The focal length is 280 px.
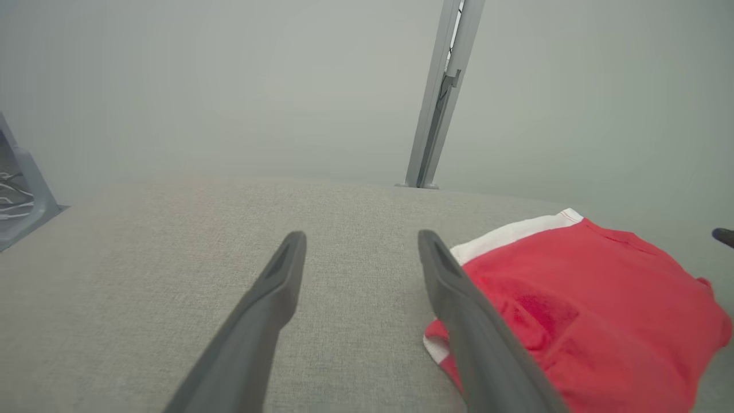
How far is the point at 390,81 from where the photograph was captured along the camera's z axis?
1.897 feet

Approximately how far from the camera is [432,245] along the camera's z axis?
0.314ft

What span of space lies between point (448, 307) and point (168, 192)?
1.217 feet

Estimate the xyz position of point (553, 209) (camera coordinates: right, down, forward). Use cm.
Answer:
(25.9, -1.4, 38.7)

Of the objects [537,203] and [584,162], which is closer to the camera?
[537,203]

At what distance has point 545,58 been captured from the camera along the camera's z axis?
55.6cm

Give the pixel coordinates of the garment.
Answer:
[597, 309]

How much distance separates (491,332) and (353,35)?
0.602 meters

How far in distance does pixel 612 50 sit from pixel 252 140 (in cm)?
78.3

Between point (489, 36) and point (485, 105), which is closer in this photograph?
point (489, 36)

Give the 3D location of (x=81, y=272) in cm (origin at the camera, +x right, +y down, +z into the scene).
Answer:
(-22.8, 4.2, 21.6)

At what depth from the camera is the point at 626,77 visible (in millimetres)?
567

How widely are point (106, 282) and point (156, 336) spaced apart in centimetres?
7.7

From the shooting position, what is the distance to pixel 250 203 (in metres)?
0.322

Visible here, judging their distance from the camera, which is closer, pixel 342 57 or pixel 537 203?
pixel 537 203

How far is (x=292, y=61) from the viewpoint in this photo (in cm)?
55.6

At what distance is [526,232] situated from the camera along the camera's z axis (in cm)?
27.9

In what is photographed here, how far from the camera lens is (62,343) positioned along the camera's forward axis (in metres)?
0.167
